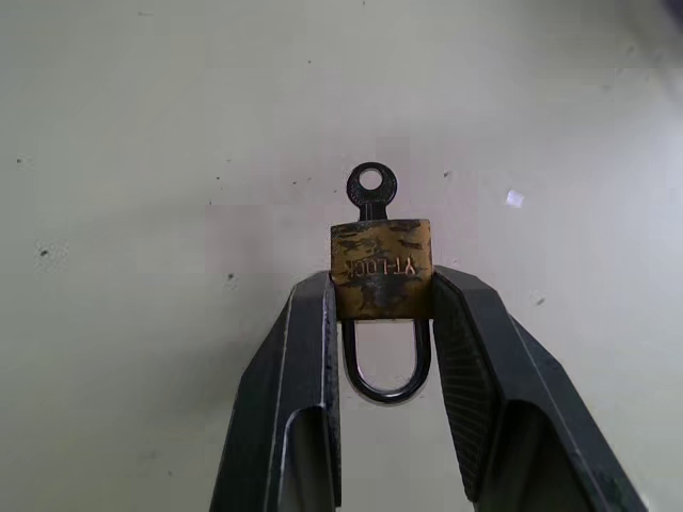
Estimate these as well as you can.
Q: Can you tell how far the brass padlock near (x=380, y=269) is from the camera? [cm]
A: From the lens, the brass padlock near (x=380, y=269) is about 9.5 centimetres away.
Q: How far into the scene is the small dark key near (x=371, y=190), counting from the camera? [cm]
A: The distance between the lens and the small dark key near (x=371, y=190) is 10.3 centimetres.
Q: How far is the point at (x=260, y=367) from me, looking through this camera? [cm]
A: The point at (x=260, y=367) has a depth from the camera of 6.7 centimetres.
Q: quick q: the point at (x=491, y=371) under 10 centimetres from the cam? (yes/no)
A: yes
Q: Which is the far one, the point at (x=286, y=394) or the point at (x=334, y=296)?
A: Out of the point at (x=286, y=394) and the point at (x=334, y=296), the one further from the camera is the point at (x=334, y=296).
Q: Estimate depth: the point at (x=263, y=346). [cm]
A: The point at (x=263, y=346) has a depth from the camera of 7.1 centimetres.
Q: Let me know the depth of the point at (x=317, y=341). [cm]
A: From where the picture was taken, the point at (x=317, y=341) is about 7.0 centimetres away.
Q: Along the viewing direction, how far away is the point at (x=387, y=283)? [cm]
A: Along the camera's viewing axis, the point at (x=387, y=283) is 9.4 centimetres out.
